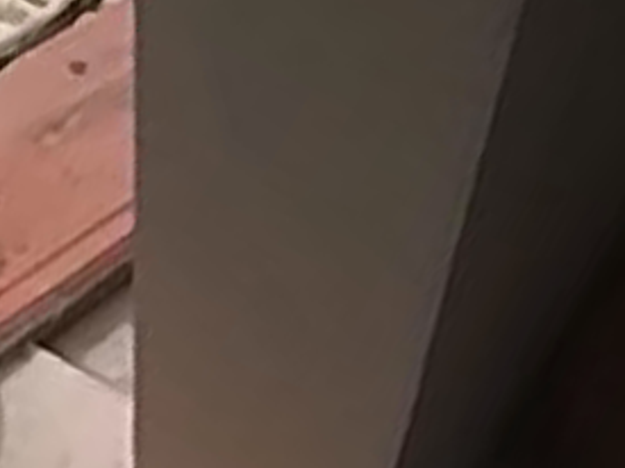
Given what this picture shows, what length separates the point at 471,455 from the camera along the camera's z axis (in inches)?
38.22

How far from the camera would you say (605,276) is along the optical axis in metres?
0.890

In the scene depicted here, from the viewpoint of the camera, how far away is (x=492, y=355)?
0.935m

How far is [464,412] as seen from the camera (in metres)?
0.957

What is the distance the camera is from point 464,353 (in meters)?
0.938

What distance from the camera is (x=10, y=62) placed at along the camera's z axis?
1.239 m

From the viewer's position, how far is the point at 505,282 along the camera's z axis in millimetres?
902

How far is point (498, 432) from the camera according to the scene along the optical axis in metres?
0.960
